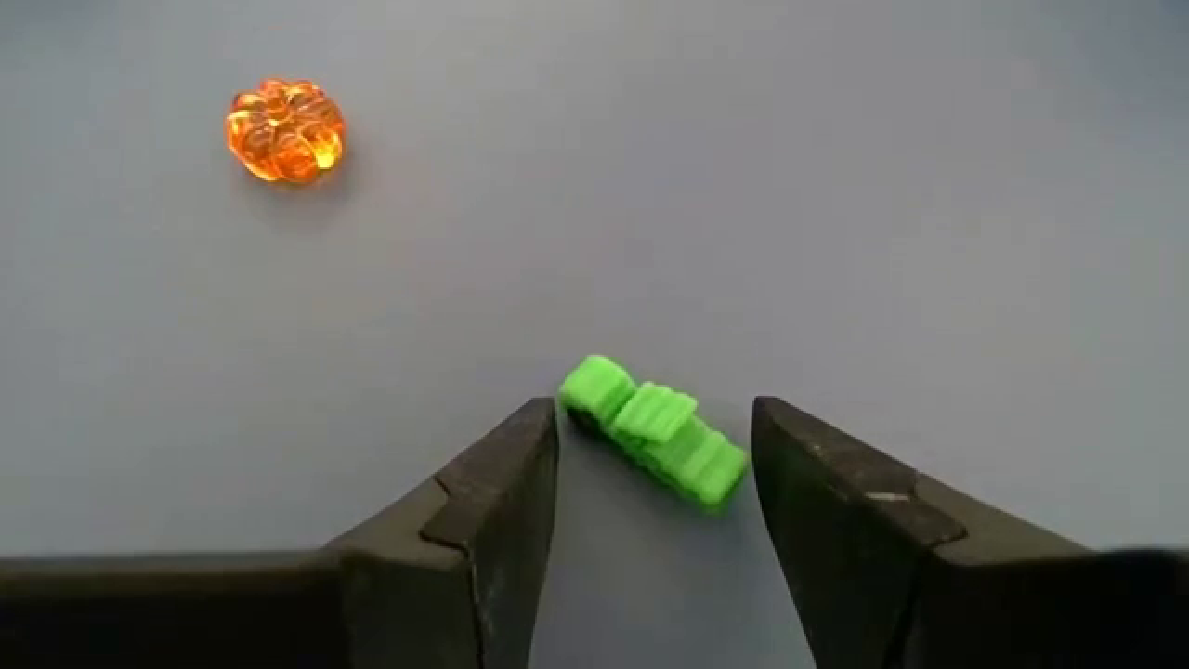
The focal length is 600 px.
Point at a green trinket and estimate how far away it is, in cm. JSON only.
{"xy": [651, 428], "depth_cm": 9.4}
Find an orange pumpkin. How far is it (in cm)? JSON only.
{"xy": [288, 127], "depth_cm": 12.3}
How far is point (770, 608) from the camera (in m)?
0.098
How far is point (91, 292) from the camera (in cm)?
11.0
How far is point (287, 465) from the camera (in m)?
0.100
